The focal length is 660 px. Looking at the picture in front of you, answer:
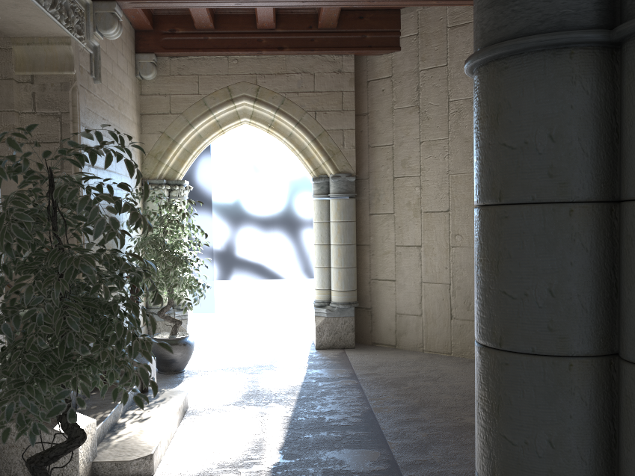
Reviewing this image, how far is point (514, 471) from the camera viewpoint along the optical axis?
41.0 inches

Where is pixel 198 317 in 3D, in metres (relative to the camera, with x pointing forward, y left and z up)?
(9.18, 1.66, -1.11)

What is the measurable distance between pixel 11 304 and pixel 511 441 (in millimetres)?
1797

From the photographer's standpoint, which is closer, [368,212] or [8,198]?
[8,198]

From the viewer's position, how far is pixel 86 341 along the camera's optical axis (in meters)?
2.16

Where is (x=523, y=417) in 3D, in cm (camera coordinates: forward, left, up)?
(103, -32, -28)

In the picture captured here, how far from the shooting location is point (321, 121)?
6637 millimetres

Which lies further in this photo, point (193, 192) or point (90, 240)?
point (193, 192)

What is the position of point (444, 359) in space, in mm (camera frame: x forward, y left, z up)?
(6101, -1172, -1118)

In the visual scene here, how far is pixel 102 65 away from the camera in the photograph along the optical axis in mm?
5169

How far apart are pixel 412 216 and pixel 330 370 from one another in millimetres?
1762

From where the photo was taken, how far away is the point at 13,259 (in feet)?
7.10

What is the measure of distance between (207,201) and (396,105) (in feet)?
9.81

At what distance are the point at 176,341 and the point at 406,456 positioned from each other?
2.66m

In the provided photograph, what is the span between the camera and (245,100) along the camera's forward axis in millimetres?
6590

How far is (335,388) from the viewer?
5.07 m

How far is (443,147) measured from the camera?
6236 mm

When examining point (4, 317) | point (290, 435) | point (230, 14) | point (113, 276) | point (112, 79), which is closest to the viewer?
point (4, 317)

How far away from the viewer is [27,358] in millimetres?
2063

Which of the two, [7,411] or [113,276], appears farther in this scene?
[113,276]

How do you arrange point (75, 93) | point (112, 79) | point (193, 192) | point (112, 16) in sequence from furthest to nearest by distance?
point (193, 192) → point (112, 79) → point (112, 16) → point (75, 93)

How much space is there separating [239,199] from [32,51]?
421 centimetres

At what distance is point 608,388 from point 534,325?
0.47 feet
